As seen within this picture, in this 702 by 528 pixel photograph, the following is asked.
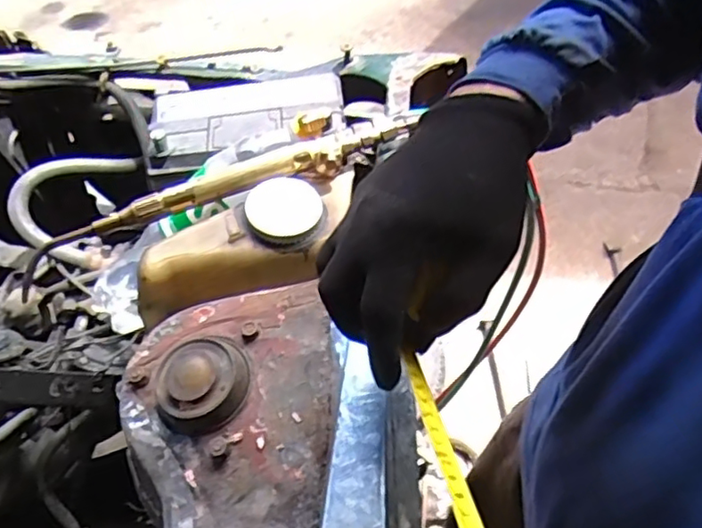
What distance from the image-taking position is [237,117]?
28.86 inches

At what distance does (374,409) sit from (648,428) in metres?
0.18

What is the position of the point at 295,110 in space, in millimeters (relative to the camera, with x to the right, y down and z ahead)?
(-68, -186, 736)

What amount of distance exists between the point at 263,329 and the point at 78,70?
1.841 feet

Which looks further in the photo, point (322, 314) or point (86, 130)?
point (86, 130)

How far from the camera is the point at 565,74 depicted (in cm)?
36.4

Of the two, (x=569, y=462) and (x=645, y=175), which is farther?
(x=645, y=175)

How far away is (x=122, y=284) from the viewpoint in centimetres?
73.6

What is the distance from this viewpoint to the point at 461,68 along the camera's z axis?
793 mm

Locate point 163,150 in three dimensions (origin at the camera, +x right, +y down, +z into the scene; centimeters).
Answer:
(-21.7, -13.2, 70.4)

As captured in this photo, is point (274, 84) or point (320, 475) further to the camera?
point (274, 84)

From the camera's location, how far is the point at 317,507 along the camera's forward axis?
441 millimetres

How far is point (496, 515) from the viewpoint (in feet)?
2.24

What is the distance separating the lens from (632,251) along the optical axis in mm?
1931

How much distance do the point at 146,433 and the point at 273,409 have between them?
10.2 cm

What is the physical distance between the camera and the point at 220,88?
0.76 meters

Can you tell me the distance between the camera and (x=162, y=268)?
1.784 ft

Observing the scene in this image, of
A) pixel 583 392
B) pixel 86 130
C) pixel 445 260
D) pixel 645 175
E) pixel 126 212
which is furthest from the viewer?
pixel 645 175

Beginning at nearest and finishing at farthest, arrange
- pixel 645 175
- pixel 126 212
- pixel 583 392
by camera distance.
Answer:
pixel 583 392
pixel 126 212
pixel 645 175

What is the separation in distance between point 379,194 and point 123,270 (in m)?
0.48

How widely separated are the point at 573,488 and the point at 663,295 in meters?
0.15

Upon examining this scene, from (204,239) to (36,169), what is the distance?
361 mm

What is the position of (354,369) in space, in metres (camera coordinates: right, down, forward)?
(0.002, 0.079, 0.453)
